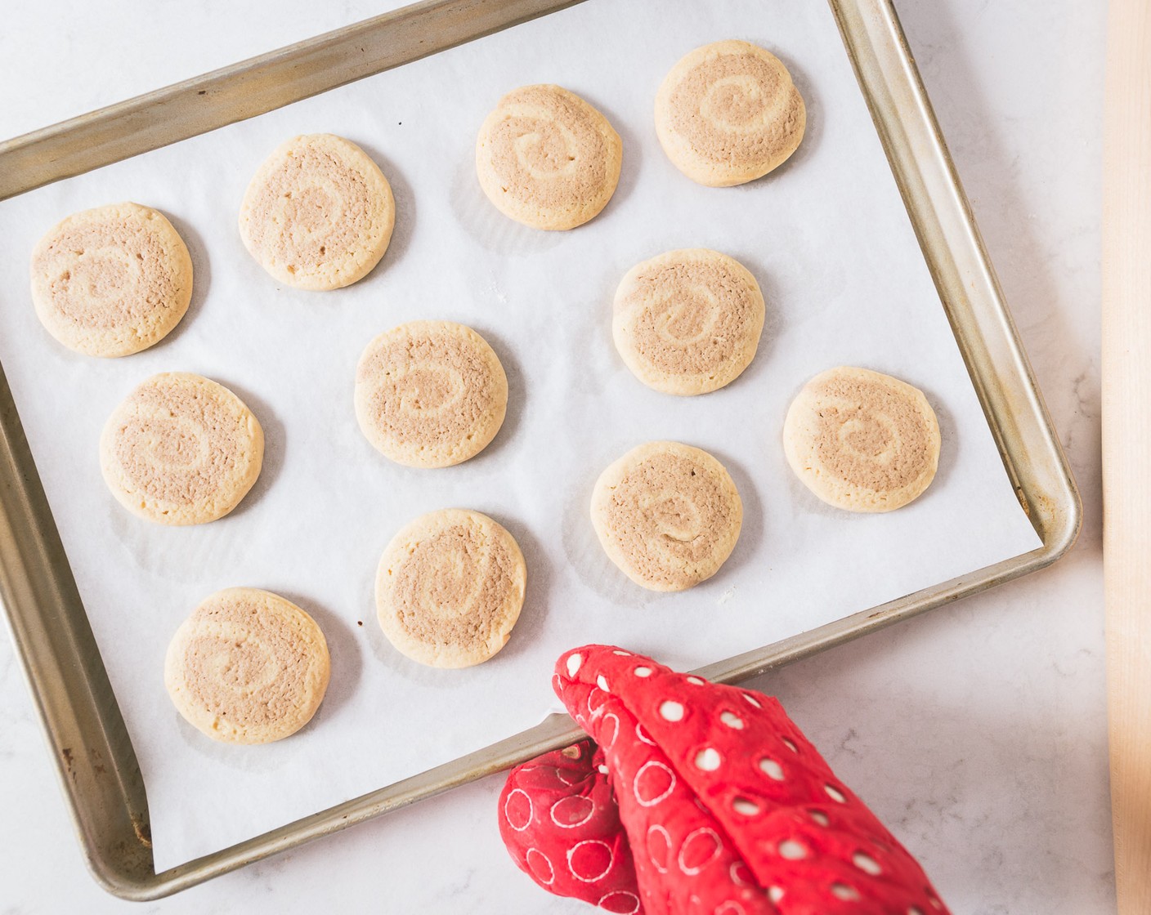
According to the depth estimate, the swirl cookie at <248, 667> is 0.457 m from the camera.
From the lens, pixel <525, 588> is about 0.466 m away.
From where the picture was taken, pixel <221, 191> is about 0.474 m away.
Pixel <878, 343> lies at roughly 0.482 m from the camera.
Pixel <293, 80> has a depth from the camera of 0.464 m.
